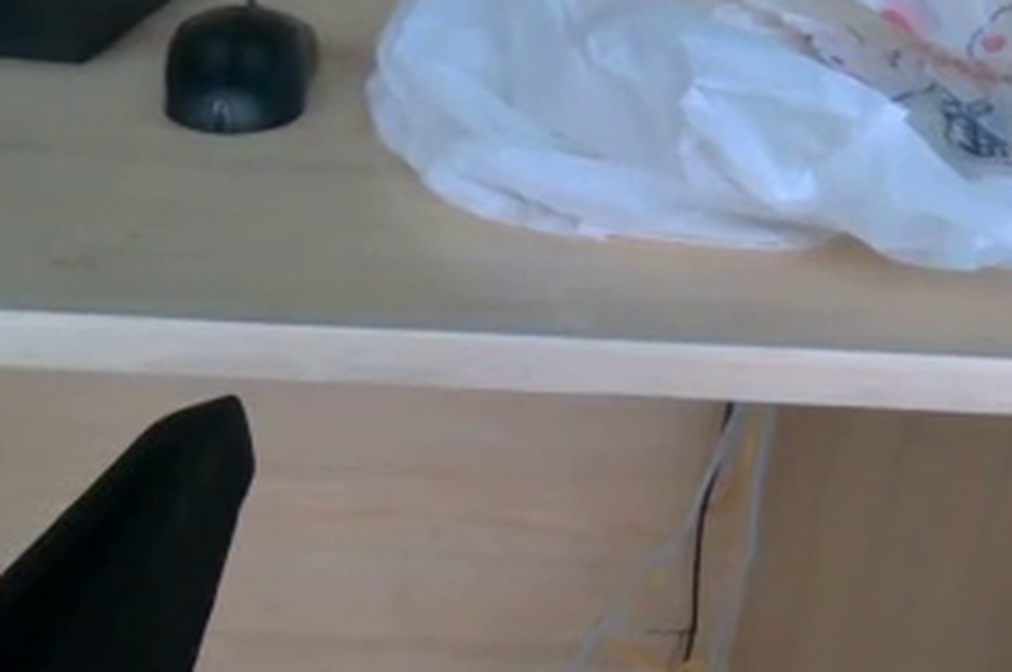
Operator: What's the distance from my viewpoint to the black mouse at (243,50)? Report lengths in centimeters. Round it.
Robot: About 42 cm from the camera.
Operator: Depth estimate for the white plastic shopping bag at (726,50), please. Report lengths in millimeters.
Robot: 303 mm.
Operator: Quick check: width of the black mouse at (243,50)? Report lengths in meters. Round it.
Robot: It's about 0.05 m across.
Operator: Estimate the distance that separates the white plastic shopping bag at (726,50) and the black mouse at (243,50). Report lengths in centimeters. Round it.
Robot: roughly 21 cm
